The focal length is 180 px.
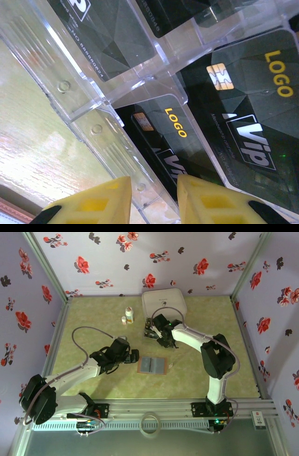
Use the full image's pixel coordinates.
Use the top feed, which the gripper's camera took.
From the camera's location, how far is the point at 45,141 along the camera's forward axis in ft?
0.409

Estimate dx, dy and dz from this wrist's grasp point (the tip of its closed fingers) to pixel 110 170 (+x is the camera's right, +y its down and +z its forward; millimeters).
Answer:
(-33, 9, 49)

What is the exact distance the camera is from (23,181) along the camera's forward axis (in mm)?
125

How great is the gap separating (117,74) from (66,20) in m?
0.036

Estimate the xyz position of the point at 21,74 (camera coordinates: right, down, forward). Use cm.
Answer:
(-8.2, -2.4, 11.4)

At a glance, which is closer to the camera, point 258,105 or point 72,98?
point 258,105

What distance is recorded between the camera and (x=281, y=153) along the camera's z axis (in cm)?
7.0

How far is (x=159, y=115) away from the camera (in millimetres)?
81

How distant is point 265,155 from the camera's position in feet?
0.249

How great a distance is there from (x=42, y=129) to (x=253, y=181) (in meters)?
0.132

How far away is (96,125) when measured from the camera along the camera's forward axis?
13.2cm

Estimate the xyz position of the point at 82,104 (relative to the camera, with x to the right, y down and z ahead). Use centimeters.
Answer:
(-4.8, -0.5, 12.7)

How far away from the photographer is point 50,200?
0.435ft

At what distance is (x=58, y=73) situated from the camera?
119 mm

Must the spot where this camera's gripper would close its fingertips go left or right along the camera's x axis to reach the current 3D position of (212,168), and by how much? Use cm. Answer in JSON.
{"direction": "right", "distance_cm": 2.6}

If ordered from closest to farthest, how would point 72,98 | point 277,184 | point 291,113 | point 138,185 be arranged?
1. point 291,113
2. point 277,184
3. point 72,98
4. point 138,185

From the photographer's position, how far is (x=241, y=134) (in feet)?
0.255

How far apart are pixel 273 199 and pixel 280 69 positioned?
0.226 feet

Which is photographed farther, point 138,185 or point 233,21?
point 138,185

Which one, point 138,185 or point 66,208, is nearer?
point 66,208

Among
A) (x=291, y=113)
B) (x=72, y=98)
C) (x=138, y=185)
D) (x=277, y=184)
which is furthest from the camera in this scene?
(x=138, y=185)

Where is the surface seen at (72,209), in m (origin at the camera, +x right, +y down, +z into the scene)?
(-0.027, 0.033, 0.062)

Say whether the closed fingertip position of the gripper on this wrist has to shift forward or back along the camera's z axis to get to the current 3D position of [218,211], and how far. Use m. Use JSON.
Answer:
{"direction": "back", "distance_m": 0.034}

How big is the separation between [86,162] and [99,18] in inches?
4.03

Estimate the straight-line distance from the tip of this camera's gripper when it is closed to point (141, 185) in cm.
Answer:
6.4

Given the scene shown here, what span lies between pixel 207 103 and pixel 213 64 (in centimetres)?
1.9

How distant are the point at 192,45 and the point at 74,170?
118mm
